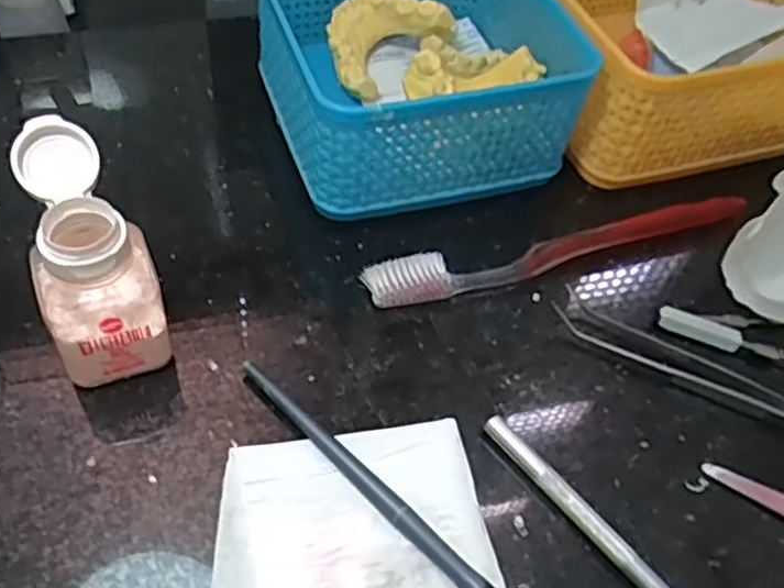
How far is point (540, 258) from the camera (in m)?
0.324
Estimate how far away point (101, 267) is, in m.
0.255
